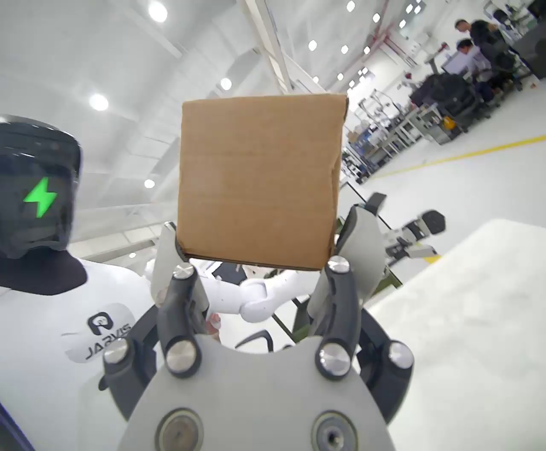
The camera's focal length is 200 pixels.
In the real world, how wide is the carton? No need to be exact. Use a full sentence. The estimated width of the carton is 3 inches.
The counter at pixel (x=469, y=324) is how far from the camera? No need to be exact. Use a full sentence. Relative to the camera, the counter sits at a depth of 14 inches.
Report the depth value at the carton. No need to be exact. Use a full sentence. The carton is at a depth of 4 inches.
